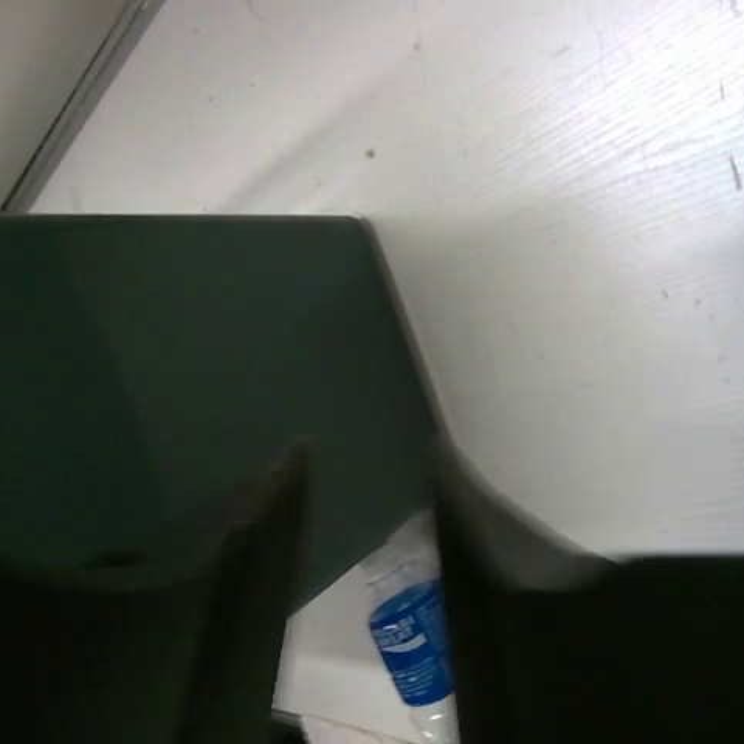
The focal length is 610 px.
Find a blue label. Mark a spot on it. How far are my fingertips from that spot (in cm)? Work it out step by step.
Where the fingertips would meet: at (369, 449), depth ≈ 14.9 cm
Blue label: at (406, 620), depth ≈ 44.3 cm
Ahead = object depth − fingertip depth = 44.3 − 14.9 = 29.4 cm
Right of the fingertips ≈ 1.5 cm
Down from the fingertips ≈ 15.8 cm
Total distance = √(ahead² + right² + down²) = √(29.4² + 1.5² + 15.8²) = 33.4 cm
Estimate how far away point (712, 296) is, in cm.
30.3
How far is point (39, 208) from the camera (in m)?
0.794
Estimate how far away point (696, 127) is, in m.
0.288
